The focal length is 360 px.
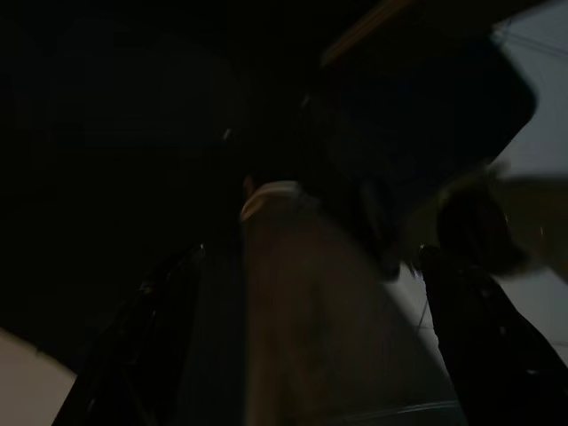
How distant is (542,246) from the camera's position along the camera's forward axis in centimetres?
25.9

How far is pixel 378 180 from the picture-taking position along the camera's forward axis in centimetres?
66.1

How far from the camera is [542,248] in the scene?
259 mm

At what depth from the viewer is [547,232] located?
10.17 inches

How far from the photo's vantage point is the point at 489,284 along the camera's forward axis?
0.081m

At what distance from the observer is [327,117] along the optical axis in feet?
2.058

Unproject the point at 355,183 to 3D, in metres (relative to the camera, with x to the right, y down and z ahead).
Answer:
(0.130, -0.055, 0.648)

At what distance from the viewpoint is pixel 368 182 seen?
25.62 inches

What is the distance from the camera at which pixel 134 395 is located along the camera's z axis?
68 millimetres

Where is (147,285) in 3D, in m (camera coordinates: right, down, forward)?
(-0.031, 0.017, 0.082)

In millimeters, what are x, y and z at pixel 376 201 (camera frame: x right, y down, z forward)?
(170, -22, 655)

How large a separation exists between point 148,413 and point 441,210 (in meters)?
0.325

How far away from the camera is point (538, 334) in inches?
2.80
